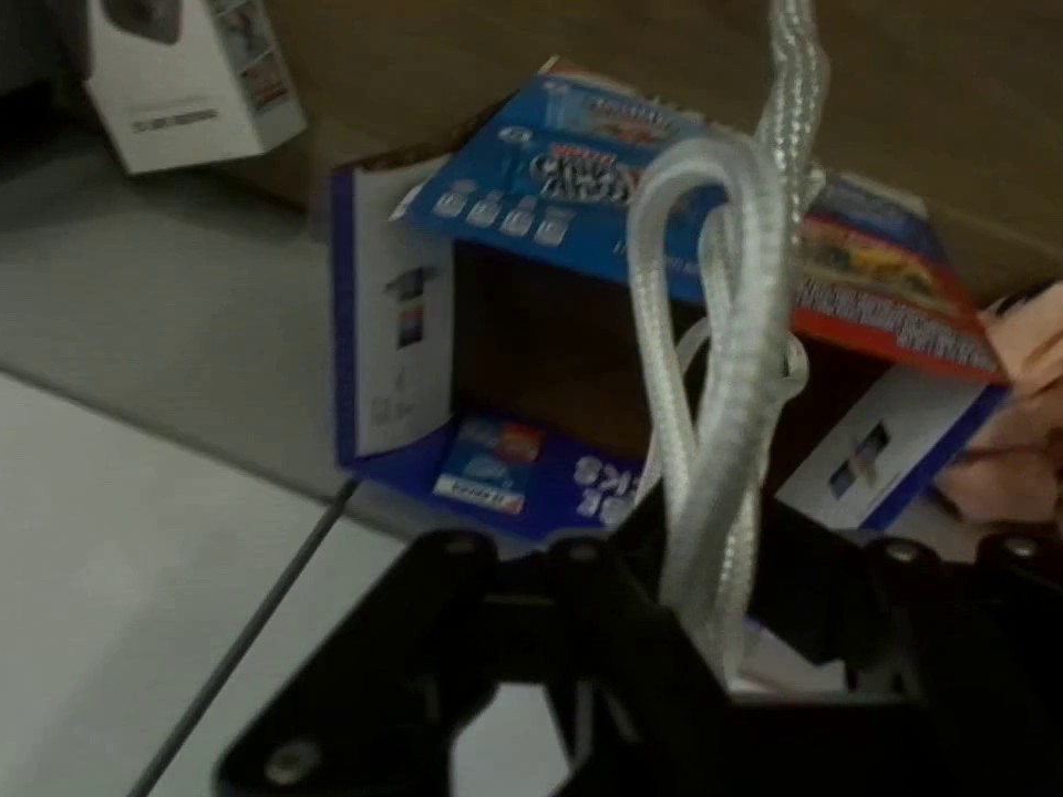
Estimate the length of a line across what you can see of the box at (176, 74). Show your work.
Actual size ≈ 12.8 cm
Edges: (85, 88), (281, 59)
Apparent size = √((281 - 85)² + (88 - 59)²) = 198 px
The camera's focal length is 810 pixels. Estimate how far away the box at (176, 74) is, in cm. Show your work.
Depth = focal length · actual size / apparent size = 810 · 12.8 / 198 = 52.4 cm
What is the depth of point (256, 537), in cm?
41.7
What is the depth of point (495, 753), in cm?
11.3
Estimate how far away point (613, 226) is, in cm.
33.9
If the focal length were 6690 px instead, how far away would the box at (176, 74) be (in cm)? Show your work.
Depth = focal length · actual size / apparent size = 6690 · 12.8 / 198 = 432.5 cm
